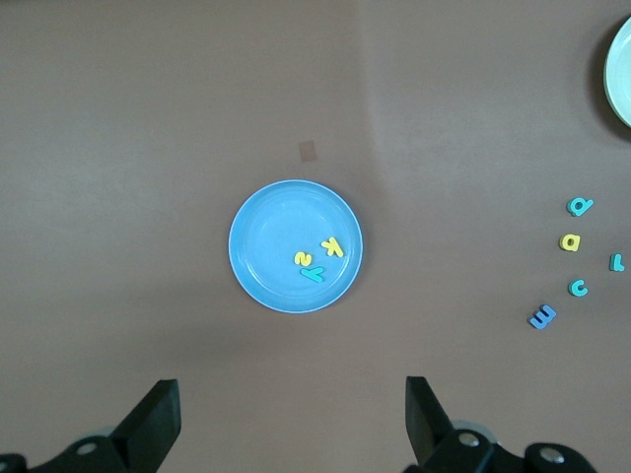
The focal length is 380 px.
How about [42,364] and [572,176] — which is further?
[42,364]

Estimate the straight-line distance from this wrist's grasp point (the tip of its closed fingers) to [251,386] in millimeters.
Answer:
483

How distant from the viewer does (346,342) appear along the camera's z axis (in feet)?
1.96

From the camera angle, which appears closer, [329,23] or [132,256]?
[329,23]

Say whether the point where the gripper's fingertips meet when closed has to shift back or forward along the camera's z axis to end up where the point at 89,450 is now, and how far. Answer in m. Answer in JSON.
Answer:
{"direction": "back", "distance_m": 0.063}

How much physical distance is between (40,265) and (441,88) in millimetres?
674

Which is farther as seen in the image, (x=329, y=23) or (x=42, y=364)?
(x=42, y=364)

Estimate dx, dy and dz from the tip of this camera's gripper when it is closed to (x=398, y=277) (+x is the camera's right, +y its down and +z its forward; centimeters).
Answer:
(13.3, -0.6, 42.2)

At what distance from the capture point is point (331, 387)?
0.60 m

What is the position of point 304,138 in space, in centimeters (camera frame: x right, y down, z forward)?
(-2.2, -15.3, 57.1)

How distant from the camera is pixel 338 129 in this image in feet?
1.87

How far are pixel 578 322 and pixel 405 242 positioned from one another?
0.971ft

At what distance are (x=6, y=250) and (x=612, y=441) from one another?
100.1 centimetres

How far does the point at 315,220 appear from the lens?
1.888 feet

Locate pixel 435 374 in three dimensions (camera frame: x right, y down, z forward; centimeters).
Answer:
(18.3, 21.1, 59.8)

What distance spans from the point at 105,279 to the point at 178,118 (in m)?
0.28

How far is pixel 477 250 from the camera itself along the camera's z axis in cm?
58.0

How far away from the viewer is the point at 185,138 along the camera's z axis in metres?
0.57

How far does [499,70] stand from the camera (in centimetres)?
55.6

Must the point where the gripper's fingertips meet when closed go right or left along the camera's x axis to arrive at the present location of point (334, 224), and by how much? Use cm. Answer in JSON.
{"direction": "right", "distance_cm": 3.5}

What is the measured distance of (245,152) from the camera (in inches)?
22.63

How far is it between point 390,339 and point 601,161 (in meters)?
0.41

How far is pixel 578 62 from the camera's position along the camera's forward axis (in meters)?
0.55

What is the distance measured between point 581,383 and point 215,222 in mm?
623

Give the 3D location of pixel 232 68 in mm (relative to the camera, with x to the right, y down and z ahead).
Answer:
(-128, -256, 564)
